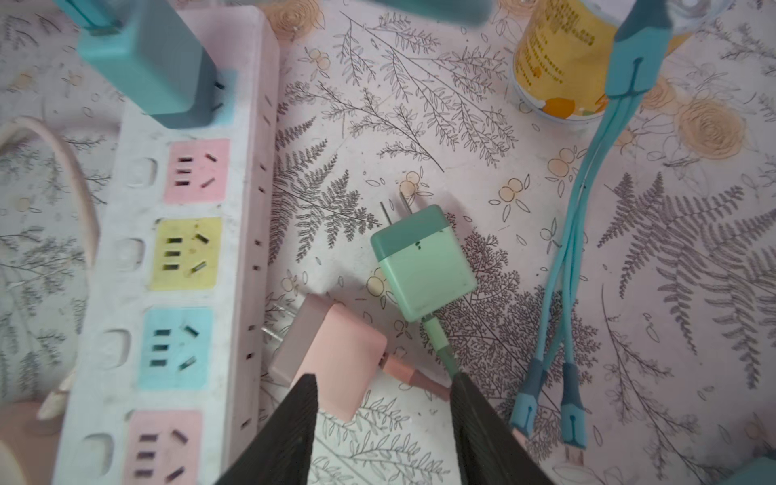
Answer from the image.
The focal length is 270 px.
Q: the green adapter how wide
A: 3.9 cm
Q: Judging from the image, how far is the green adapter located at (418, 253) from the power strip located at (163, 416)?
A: 13.5 cm
